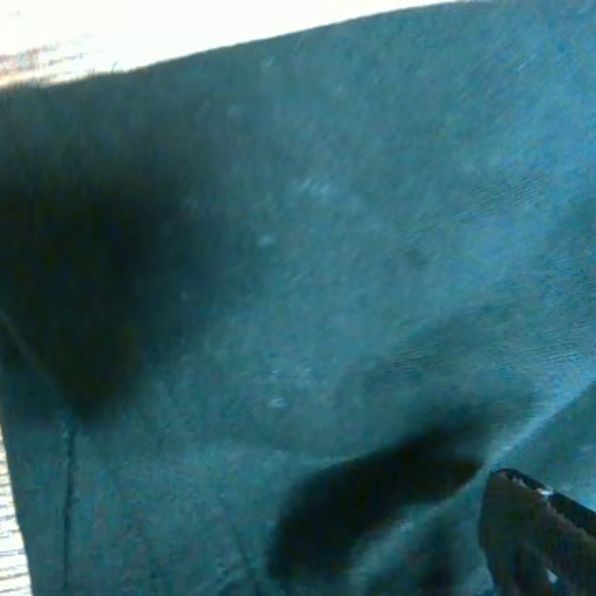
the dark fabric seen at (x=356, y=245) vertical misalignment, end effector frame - 0.03 metres up.
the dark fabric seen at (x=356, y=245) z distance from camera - 0.12 metres.
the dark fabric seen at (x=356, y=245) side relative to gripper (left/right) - Right.
